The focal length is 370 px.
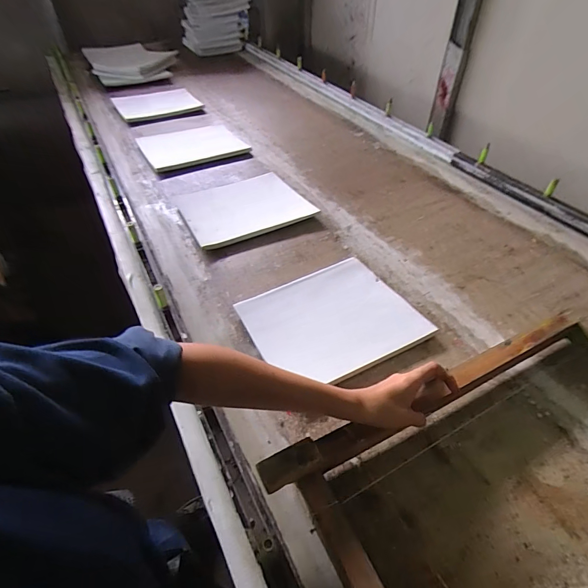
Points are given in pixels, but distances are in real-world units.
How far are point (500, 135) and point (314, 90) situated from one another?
0.71m

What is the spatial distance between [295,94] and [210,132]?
475 millimetres

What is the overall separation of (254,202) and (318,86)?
870 mm

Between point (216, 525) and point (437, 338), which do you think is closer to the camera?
point (216, 525)

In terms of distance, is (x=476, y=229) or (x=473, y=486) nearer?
(x=473, y=486)

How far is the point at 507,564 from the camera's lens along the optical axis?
38.3cm

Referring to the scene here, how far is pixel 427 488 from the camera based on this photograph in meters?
0.44

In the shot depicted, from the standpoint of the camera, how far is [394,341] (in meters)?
0.57

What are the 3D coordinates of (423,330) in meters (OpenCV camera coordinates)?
(0.203, 0.057, 0.580)

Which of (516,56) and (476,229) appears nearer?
(476,229)

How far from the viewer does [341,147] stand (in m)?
1.12

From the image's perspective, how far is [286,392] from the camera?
40.2 centimetres

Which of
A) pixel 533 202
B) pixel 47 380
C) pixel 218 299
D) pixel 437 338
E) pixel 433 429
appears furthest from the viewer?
pixel 533 202

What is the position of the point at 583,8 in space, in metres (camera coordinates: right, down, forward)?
(0.856, -0.845, 1.091)

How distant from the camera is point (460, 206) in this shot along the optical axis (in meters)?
0.87

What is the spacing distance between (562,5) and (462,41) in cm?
28.0

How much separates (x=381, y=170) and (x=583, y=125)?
730mm

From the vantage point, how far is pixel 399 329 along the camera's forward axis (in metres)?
0.58

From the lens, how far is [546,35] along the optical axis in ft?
3.84

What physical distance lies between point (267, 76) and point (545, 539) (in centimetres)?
172.1

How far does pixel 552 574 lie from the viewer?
0.38 meters

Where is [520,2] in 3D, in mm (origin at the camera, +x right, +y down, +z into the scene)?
(717, -922, 1169)

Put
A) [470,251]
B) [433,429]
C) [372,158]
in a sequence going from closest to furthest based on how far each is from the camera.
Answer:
1. [433,429]
2. [470,251]
3. [372,158]
